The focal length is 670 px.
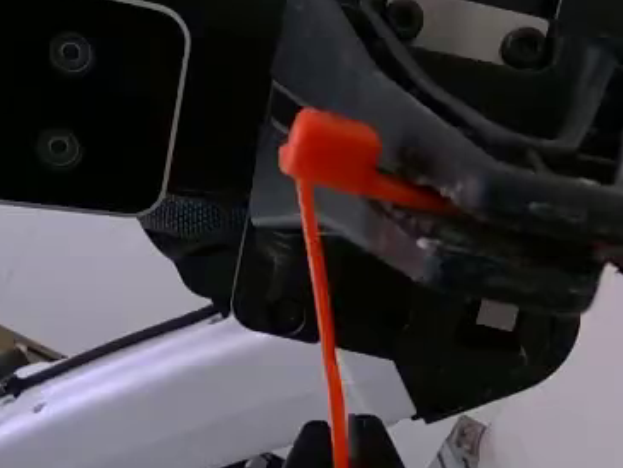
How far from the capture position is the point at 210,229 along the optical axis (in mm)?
219

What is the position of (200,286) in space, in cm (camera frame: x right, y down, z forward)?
(-3.8, 1.8, 23.6)

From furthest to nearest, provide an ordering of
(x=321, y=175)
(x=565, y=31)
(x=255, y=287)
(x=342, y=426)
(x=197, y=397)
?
(x=197, y=397)
(x=255, y=287)
(x=565, y=31)
(x=342, y=426)
(x=321, y=175)

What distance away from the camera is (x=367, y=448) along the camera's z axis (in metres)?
0.082

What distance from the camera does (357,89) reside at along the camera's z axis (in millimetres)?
79

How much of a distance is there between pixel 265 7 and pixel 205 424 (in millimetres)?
160

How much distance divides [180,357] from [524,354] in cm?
13.8

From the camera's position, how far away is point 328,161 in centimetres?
6.1

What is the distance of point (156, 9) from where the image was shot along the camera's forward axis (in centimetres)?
12.4

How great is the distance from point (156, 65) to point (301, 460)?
3.19 inches

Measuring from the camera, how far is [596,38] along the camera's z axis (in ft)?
0.360

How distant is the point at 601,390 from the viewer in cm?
65.4

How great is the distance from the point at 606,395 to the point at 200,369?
0.529 meters

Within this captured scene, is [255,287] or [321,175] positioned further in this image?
[255,287]

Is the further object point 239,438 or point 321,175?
point 239,438

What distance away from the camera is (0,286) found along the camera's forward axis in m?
0.804

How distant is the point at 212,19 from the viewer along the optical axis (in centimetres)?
14.3

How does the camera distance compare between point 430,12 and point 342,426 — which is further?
point 430,12

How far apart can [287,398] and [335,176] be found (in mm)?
191

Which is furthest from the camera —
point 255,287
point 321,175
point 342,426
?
point 255,287

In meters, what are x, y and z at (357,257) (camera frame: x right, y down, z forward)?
(0.010, 0.005, 0.138)

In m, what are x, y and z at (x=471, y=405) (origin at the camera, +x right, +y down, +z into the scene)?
(0.055, 0.059, 0.230)

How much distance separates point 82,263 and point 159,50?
28.17 inches
